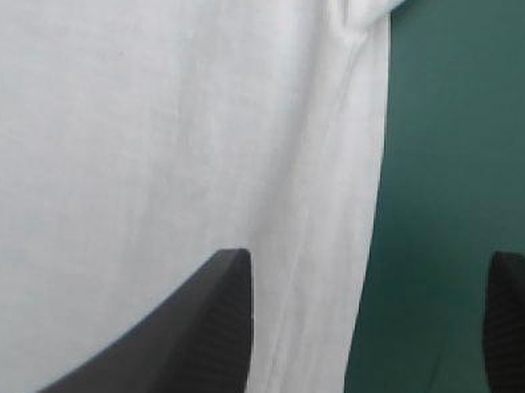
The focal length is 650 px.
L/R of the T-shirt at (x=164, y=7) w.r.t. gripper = Left.
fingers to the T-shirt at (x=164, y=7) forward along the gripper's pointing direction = 0.099 metres.
